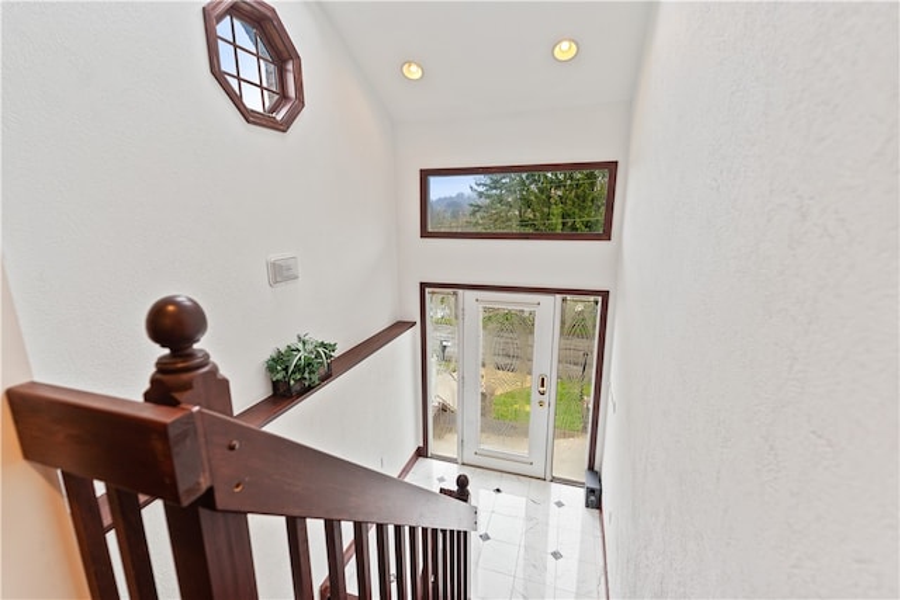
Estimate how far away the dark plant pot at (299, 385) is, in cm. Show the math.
Edges: (272, 393), (332, 372)
Actual size ≈ 37.5 cm
Size in pixels = √((332 − 272)² + (393 − 372)²) = 64 px
Focal length ≈ 390 px
Depth = focal length × actual size / size in pixels = 390 × 37.5 / 64 = 228.5 cm
